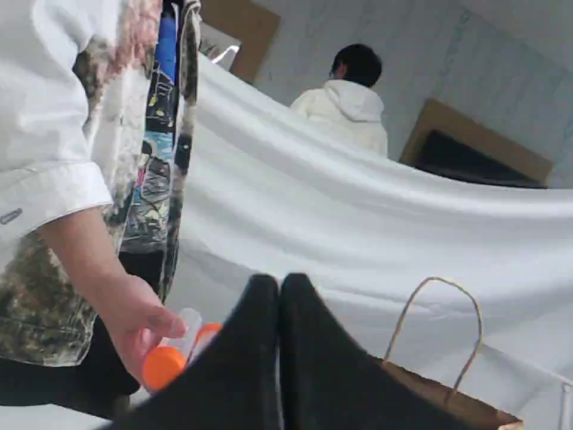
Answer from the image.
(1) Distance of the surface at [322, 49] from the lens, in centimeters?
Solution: 315.9 cm
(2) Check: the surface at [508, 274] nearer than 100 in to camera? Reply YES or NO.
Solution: YES
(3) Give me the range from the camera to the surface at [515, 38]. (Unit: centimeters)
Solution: 334.4 cm
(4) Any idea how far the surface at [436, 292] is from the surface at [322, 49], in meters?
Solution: 2.184 m
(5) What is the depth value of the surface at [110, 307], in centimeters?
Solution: 51.1 cm
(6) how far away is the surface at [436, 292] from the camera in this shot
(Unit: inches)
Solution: 52.0 in
